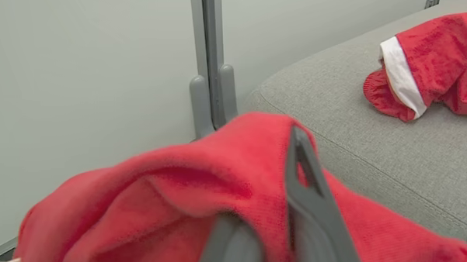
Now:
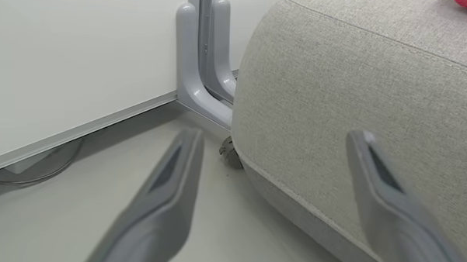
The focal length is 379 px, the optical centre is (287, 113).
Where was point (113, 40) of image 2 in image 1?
[142, 113]
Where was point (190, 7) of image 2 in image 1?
[200, 78]
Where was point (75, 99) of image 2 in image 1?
[118, 158]
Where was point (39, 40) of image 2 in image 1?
[90, 123]
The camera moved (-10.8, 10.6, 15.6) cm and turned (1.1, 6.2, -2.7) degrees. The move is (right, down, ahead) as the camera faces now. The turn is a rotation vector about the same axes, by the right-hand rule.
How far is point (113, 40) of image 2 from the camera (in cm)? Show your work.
In image 1: (142, 113)
Lens distortion: small
With the camera's turn undone = (142, 113) rotated by (-1.1, -6.2, 2.7) degrees = (93, 112)
Parallax in y = 112 - 40 = 72 px
Pixels from centre = 112 - 113 = -1 px
Depth = (focal length * move down - pixels from centre * move ahead) / parallax = (379 * 10.6 - (-1) * 15.6) / 72 = (4017.4 - (-15.6)) / 72 = 4033 / 72 = 56.0 cm
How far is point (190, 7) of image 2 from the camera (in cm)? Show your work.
In image 1: (200, 78)
Lens distortion: small
With the camera's turn undone = (200, 78) rotated by (-1.1, -6.2, 2.7) degrees = (157, 79)
Parallax in y = 79 - 7 = 72 px
Pixels from centre = 79 - 113 = -34 px
Depth = (focal length * move down - pixels from centre * move ahead) / parallax = (379 * 10.6 - (-34) * 15.6) / 72 = (4017.4 - (-530.4)) / 72 = 4547.8 / 72 = 63.2 cm
